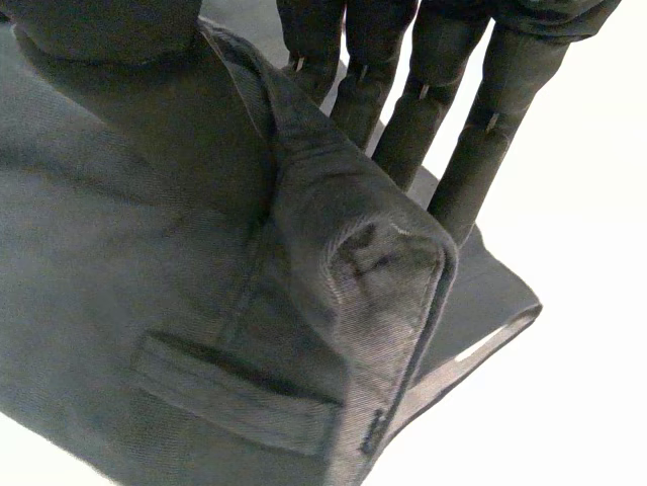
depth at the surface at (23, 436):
239 mm
